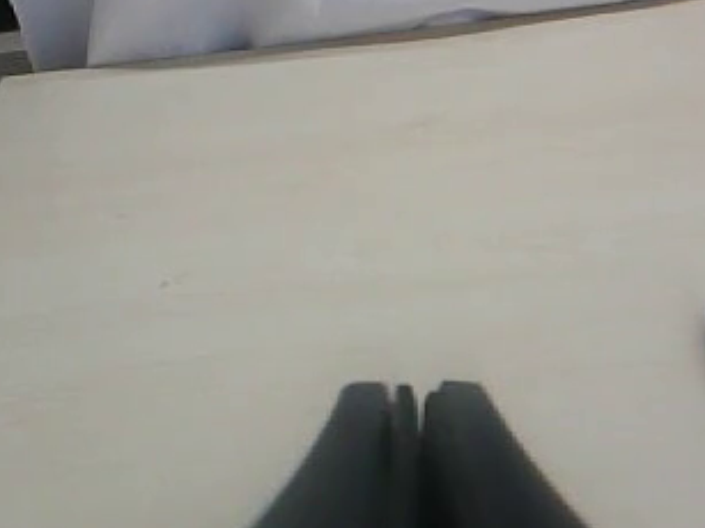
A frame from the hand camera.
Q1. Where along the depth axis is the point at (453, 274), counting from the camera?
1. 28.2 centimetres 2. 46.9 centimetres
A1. 2. 46.9 centimetres

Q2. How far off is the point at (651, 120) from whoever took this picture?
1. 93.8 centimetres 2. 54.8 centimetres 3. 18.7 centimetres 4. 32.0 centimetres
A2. 2. 54.8 centimetres

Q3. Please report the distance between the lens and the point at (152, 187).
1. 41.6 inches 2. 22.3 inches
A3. 2. 22.3 inches

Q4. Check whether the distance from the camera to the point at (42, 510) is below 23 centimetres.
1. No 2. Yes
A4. 1. No

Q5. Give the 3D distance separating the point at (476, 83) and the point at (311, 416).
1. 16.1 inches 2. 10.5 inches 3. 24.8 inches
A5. 2. 10.5 inches

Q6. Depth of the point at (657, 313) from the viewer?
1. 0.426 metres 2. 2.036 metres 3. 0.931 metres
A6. 1. 0.426 metres

